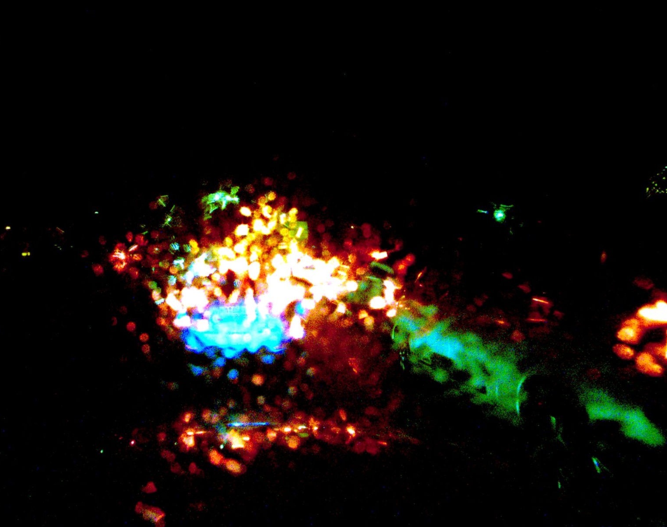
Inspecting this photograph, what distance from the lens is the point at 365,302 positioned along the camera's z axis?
1002cm

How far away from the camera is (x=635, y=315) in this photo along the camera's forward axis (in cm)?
248

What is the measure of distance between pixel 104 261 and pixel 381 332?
26315 millimetres

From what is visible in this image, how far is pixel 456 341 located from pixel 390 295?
5897mm

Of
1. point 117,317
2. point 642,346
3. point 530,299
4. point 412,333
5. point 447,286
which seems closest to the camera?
point 642,346

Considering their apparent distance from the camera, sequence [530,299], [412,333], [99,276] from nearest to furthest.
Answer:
1. [530,299]
2. [412,333]
3. [99,276]

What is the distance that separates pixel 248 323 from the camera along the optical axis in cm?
561

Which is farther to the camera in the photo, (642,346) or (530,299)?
(530,299)

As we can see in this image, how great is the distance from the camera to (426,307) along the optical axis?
16.4ft

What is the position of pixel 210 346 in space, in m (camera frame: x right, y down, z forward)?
(-1.65, 1.11, 5.51)

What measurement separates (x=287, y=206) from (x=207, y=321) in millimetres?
44886

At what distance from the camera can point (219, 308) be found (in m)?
5.53

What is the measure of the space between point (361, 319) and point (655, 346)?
7.82 m

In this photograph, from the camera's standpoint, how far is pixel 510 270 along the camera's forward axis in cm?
358

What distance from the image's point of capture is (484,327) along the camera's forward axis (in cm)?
374

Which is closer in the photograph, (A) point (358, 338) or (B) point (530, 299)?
(B) point (530, 299)

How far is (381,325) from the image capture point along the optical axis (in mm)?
10196

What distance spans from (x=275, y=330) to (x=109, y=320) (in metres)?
7.43

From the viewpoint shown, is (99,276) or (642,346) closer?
(642,346)

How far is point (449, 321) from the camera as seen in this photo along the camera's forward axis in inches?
173

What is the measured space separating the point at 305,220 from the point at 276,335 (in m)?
44.9

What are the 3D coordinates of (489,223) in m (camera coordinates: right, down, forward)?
(1.34, -0.35, 4.05)

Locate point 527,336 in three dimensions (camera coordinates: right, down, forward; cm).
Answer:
(130, 50, 322)
